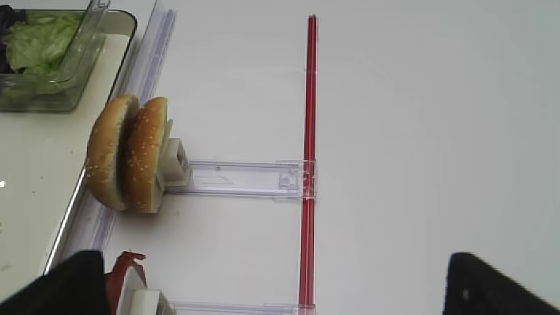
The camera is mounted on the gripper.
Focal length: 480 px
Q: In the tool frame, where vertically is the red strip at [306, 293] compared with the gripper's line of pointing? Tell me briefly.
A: Estimate: 0.150 m down.
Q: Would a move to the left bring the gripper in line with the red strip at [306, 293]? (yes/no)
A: no
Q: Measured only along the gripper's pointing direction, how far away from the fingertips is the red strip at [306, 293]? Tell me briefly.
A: I'd say 0.191 m.
